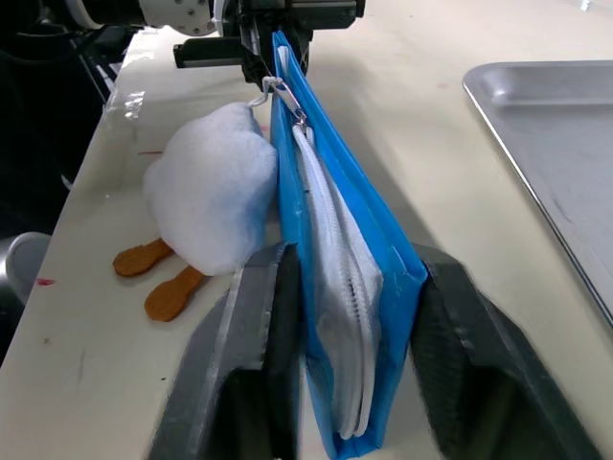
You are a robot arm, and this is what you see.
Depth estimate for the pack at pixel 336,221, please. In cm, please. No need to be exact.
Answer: ~9 cm.
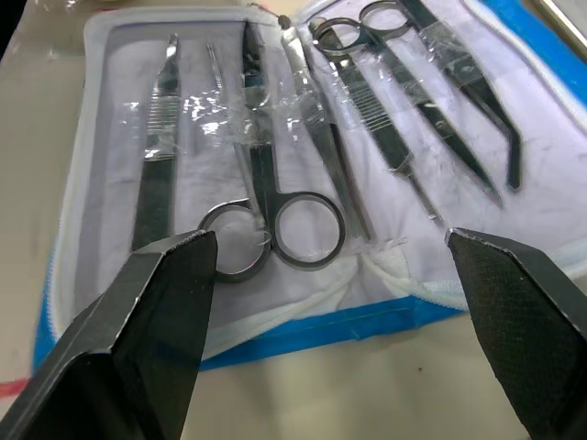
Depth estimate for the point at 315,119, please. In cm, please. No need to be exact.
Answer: ~13 cm.
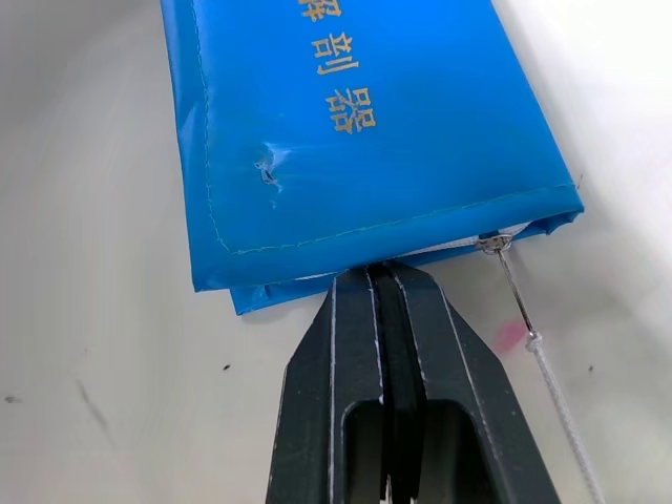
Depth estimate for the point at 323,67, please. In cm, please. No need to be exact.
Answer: ~10 cm.
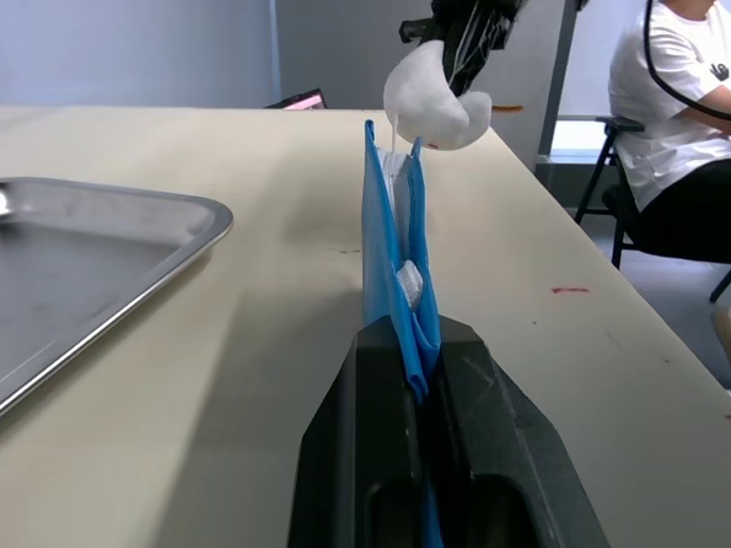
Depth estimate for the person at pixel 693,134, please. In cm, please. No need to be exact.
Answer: ~110 cm.
